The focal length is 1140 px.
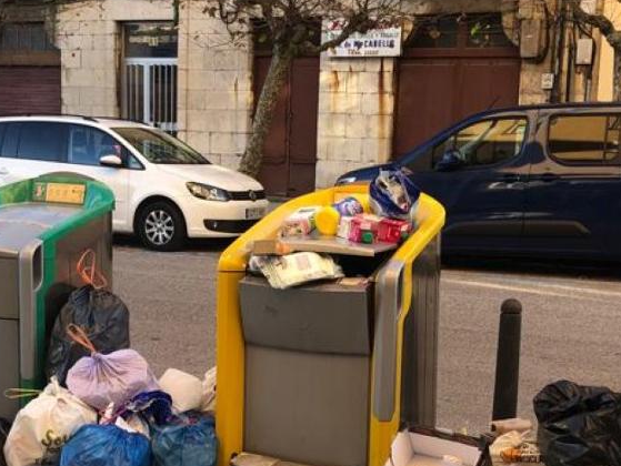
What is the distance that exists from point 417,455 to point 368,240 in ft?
2.82

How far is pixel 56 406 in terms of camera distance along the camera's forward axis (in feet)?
14.8

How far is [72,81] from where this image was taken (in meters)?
22.4

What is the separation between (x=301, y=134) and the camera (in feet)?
68.5

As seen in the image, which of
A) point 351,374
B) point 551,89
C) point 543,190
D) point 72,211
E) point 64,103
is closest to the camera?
point 351,374

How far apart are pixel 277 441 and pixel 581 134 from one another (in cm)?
824

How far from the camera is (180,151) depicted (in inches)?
588

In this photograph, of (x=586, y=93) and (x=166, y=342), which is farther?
(x=586, y=93)

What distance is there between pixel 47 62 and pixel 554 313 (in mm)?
15271

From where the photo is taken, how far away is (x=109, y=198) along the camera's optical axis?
5.54m

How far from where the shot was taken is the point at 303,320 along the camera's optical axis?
14.4ft

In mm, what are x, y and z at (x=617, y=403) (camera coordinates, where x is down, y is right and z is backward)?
(634, 1138, -4233)

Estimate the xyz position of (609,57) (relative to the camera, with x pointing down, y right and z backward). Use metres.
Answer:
(-2.73, 4.68, -18.42)

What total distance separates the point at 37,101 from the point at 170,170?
10.0 meters

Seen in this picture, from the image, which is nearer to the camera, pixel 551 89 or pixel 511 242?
pixel 511 242

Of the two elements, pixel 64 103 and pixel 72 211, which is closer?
pixel 72 211

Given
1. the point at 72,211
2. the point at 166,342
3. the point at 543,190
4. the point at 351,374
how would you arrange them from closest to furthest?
the point at 351,374 < the point at 72,211 < the point at 166,342 < the point at 543,190

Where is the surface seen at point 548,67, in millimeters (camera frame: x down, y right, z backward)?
(-2638, 3808, -18802)

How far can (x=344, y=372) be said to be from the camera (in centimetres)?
440

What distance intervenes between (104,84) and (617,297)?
1367 cm

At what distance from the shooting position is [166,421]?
184 inches

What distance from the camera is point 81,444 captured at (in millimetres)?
4343

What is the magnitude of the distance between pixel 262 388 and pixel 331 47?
13.6 m
